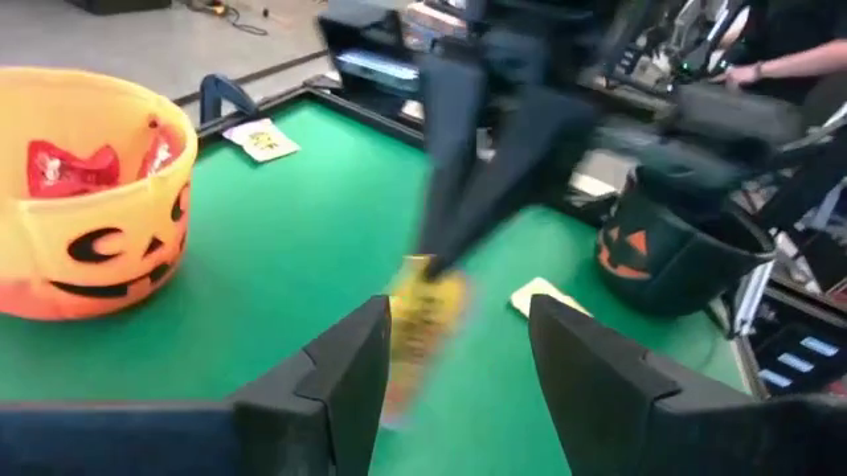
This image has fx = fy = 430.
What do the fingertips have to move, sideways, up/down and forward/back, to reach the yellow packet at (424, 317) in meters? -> left by 0.011 metres, down by 0.024 metres and forward by 0.041 metres
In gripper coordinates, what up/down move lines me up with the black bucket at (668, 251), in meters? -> down by 0.114 metres
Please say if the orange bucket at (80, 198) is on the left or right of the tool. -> left
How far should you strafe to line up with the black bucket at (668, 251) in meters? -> right by 0.253 metres
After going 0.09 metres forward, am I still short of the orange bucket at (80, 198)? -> yes
